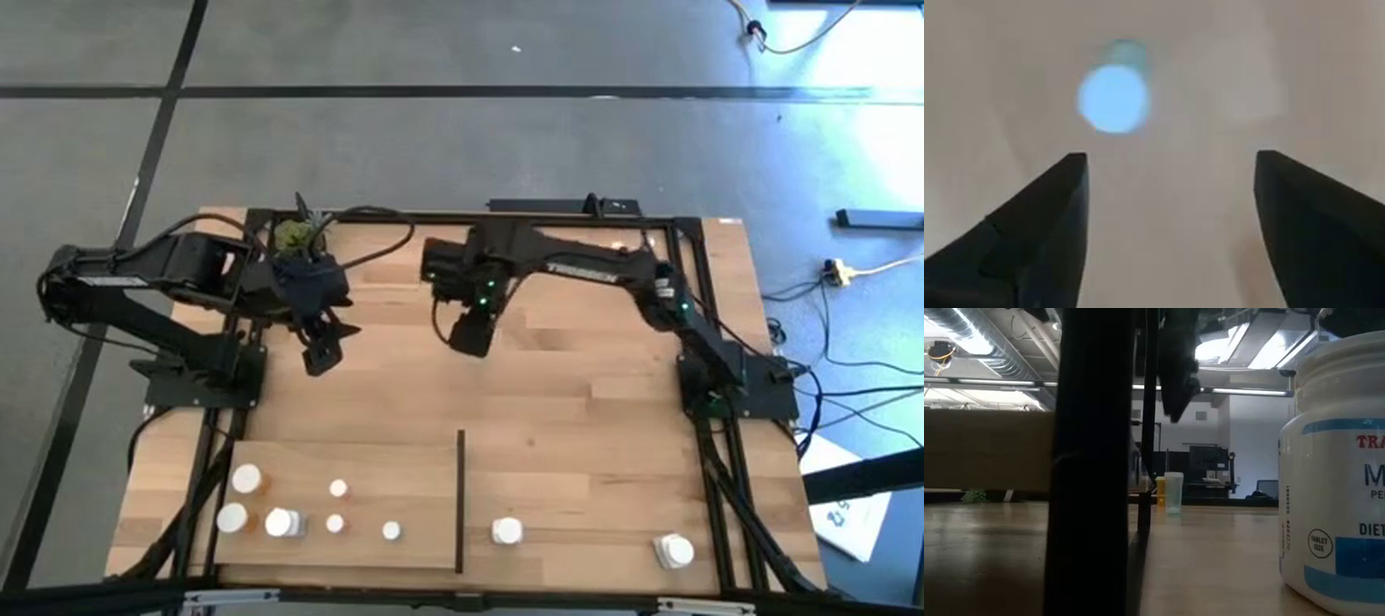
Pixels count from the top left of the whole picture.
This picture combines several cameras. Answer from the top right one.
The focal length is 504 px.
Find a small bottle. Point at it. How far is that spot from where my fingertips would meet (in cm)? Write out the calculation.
Where the fingertips would meet: at (1170, 176), depth ≈ 10.9 cm
Small bottle: at (1115, 99), depth ≈ 18.6 cm
Ahead = object depth − fingertip depth = 18.6 − 10.9 = 7.7 cm
Right of the fingertips ≈ -1.3 cm
Down from the fingertips ≈ -1.5 cm
Total distance = √(ahead² + right² + down²) = √(7.7² + (-1.3)² + (-1.5)²) = 8.0 cm
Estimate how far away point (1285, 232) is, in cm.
8.9
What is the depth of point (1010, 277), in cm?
6.1
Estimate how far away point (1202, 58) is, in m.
0.244
